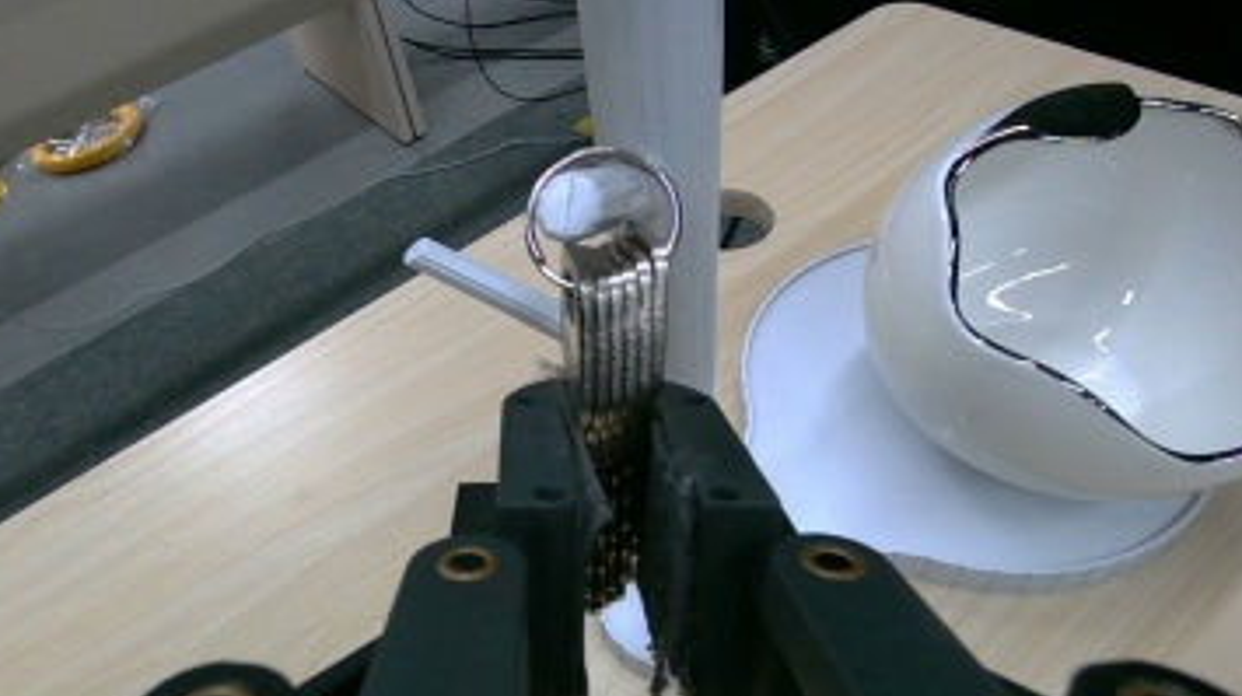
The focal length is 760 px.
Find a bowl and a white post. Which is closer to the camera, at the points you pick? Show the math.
Bowl: pixel (1075, 285), depth ≈ 27.7 cm
White post: pixel (648, 8), depth ≈ 11.7 cm
Comparison: 11.7 < 27.7
Answer: white post
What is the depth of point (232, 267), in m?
1.503
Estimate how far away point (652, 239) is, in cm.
10.8
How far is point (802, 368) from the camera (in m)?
0.317
